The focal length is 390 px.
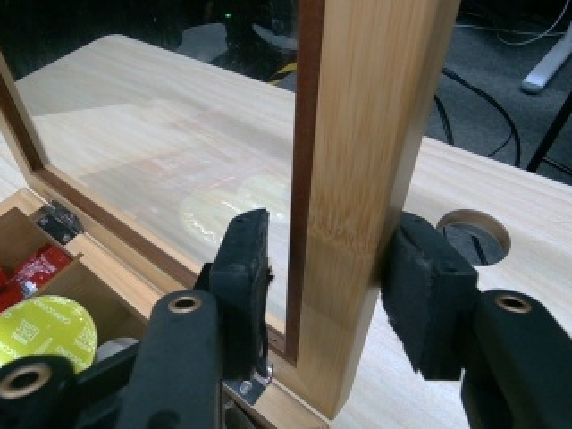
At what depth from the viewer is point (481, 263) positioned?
0.268m

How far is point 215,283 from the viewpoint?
0.074 m

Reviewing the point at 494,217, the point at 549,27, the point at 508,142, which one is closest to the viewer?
the point at 494,217

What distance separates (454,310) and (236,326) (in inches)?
1.63

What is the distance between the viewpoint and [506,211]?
286 millimetres

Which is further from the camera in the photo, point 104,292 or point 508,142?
point 508,142

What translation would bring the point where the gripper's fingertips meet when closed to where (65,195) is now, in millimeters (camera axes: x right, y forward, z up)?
(-137, 112, 17)

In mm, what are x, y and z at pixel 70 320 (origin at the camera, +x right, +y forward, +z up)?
(-100, 181, -50)

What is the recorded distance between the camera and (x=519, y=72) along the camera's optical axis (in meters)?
1.477

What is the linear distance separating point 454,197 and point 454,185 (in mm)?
14

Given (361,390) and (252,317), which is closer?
(252,317)

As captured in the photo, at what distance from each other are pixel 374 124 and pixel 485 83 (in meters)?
1.641

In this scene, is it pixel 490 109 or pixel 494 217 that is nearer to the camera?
pixel 494 217

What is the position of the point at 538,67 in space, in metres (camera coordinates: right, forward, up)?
(0.949, 1.435, 0.553)

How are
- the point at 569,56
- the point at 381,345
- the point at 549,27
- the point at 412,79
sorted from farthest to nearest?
the point at 549,27
the point at 569,56
the point at 381,345
the point at 412,79

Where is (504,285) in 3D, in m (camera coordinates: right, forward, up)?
(0.142, 0.249, -0.046)

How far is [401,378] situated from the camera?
0.719 ft

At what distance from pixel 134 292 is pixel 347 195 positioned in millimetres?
144

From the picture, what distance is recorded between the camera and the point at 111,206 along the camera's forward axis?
0.212m

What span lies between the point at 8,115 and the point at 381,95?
221 millimetres

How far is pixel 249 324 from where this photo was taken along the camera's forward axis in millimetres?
75

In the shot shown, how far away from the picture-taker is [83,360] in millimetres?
172

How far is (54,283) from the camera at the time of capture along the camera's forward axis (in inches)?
7.76

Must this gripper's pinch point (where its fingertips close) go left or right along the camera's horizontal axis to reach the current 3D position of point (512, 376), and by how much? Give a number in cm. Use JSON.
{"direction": "right", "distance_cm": 2.2}

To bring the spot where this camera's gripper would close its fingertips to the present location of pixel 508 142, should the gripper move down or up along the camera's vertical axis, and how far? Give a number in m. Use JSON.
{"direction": "up", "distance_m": 0.241}

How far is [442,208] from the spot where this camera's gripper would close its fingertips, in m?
0.213

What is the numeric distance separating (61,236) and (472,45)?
183.3cm
